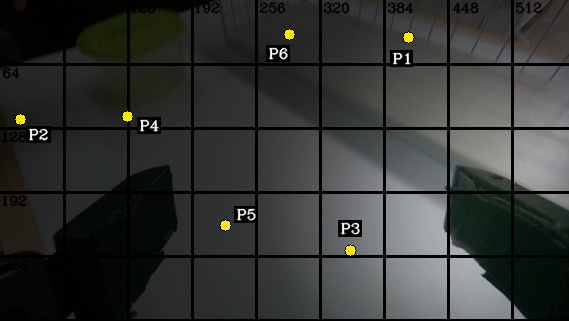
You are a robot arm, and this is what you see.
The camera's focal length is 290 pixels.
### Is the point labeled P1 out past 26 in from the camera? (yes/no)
no

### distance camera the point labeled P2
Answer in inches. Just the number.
12.2

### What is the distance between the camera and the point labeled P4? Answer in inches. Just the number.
11.9

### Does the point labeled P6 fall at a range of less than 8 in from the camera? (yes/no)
no

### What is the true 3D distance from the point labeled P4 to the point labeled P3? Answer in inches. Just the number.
10.1

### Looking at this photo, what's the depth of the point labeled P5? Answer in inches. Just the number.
8.4

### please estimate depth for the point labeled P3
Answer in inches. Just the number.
7.6

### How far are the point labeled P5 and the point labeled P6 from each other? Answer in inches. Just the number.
10.6

